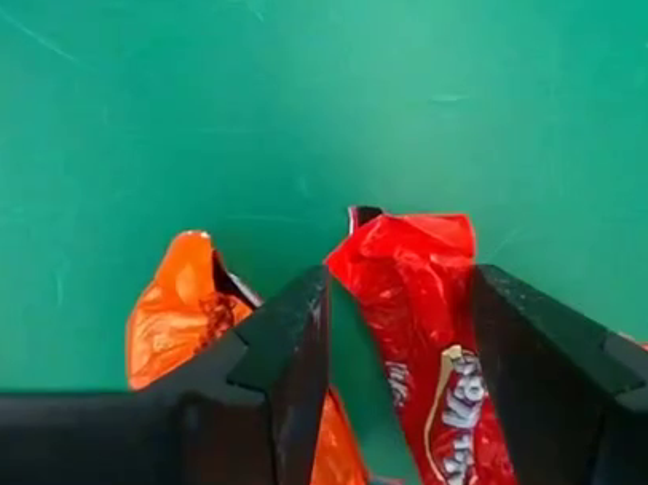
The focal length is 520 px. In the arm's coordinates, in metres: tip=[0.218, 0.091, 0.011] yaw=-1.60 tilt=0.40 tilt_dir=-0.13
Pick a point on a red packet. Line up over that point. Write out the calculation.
Red packet: pixel (403, 264)
Where the gripper would land: (402, 292)
Gap right in the picture ~ 0.000 m
Gap up in the picture ~ 0.006 m
Picture right, in the arm's axes = (cos(yaw), sin(yaw)) = (cos(-1.60), sin(-1.60)) = (-0.029, -1.000)
Picture up, in the arm's axes = (-sin(yaw), cos(yaw)) = (1.000, -0.029)
Move = gap right * picture right + gap up * picture up = 0.000 * (-0.029, -1.000) + 0.006 * (1.000, -0.029) = (0.006, 0.000) m
Target = tip + move = (0.218, 0.091) + (0.006, 0.000) = (0.224, 0.091) m
Distance to move = sqrt(0.006**2 + 0.000**2) = 0.006 m
Already lined up (within 0.02 m)? 0.006 < 0.02, so yes
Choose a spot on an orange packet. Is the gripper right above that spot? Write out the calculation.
Orange packet: pixel (173, 327)
Where the gripper would land: (402, 292)
Gap right in the picture ~ -0.048 m
Gap up in the picture ~ -0.007 m
Picture right, in the arm's axes = (cos(yaw), sin(yaw)) = (cos(-1.60), sin(-1.60)) = (-0.029, -1.000)
Picture up, in the arm's axes = (-sin(yaw), cos(yaw)) = (1.000, -0.029)
Move = gap right * picture right + gap up * picture up = -0.048 * (-0.029, -1.000) + (-0.007) * (1.000, -0.029) = (-0.006, 0.048) m
Target = tip + move = (0.218, 0.091) + (-0.006, 0.048) = (0.212, 0.139) m
Distance to move = sqrt((-0.006)**2 + 0.048**2) = 0.048 m
Lined up (within 0.02 m)? 0.048 >= 0.02, so no
